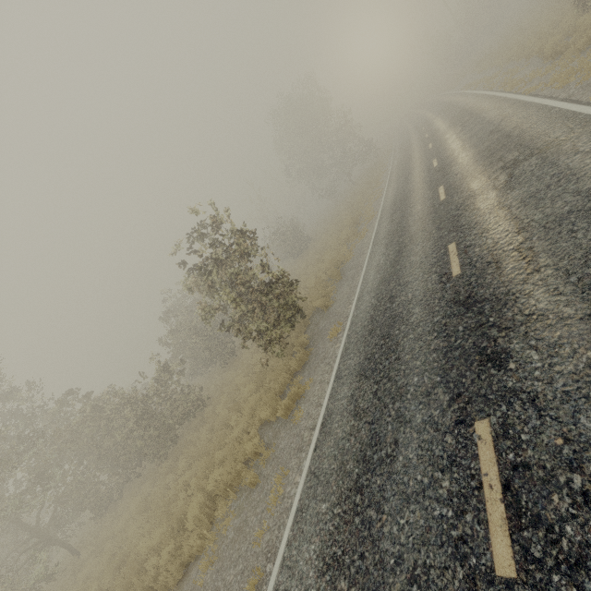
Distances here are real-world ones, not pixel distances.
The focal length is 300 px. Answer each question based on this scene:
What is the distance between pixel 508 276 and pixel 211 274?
7.50 meters

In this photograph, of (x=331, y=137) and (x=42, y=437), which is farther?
(x=331, y=137)

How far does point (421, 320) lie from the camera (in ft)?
20.1

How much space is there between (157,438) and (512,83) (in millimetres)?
23972

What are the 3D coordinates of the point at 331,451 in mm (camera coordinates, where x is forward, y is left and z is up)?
(5590, -690, -2943)

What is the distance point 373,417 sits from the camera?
207 inches

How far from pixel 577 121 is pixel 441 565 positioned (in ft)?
31.4

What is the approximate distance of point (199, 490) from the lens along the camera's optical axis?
9312 millimetres

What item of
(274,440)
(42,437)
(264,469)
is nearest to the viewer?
(264,469)

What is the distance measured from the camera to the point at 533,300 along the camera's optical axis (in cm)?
432

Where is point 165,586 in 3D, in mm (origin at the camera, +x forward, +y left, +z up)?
(7422, 3259, -7318)

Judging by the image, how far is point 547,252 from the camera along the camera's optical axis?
4777 millimetres

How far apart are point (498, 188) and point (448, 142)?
31.6ft

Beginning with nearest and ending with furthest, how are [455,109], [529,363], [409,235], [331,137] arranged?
[529,363] < [409,235] < [455,109] < [331,137]

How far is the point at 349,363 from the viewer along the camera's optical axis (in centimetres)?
743

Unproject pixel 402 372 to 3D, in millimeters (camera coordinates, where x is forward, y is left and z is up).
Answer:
(5488, -1981, -1432)

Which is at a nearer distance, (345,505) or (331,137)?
(345,505)

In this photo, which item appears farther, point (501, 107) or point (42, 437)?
point (42, 437)

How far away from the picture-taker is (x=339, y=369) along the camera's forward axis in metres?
7.66

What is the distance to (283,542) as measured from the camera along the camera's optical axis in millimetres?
4996

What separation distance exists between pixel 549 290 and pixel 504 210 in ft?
10.5

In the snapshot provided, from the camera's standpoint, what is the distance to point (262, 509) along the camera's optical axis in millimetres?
6371
